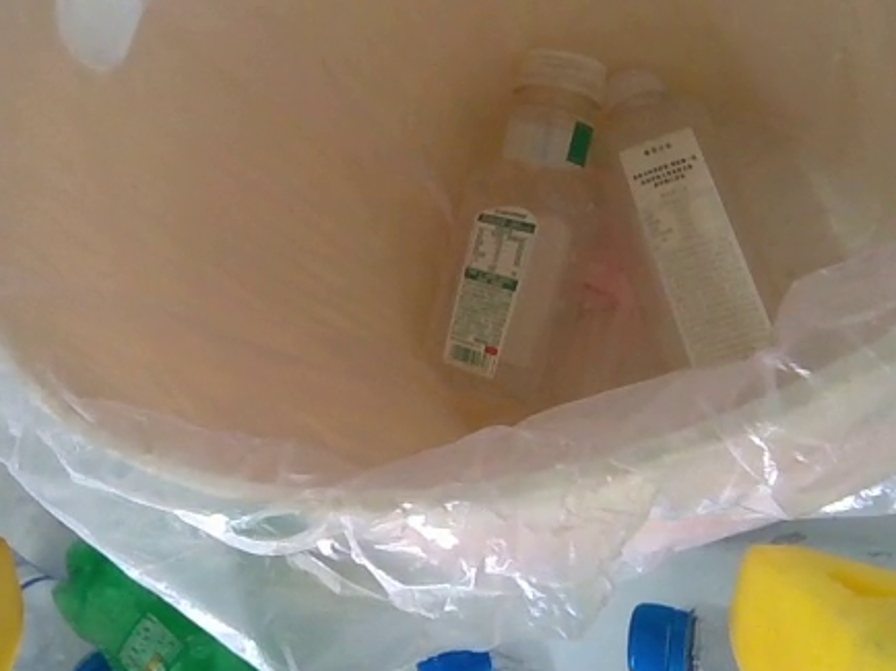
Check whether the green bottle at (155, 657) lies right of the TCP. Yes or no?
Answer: No
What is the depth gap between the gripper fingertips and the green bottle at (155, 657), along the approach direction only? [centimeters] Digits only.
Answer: 20.4
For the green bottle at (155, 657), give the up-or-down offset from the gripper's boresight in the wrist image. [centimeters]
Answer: down 25.8
